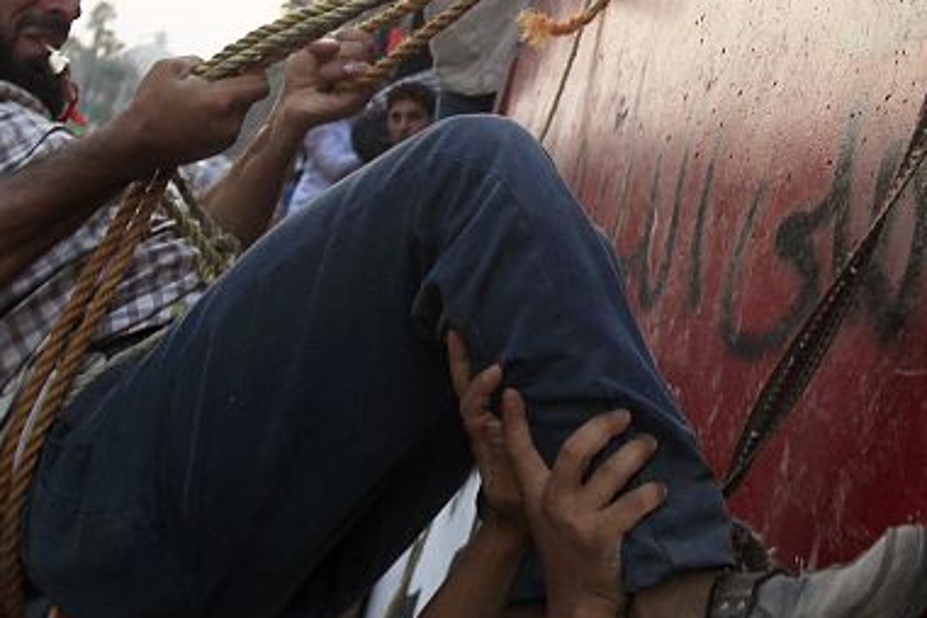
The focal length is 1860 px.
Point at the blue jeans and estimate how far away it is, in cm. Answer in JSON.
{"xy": [351, 405], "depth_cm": 163.2}
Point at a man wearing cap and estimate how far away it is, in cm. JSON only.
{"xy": [249, 356], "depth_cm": 164.1}
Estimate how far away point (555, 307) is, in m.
1.527
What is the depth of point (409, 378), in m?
1.637
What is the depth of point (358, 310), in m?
1.616
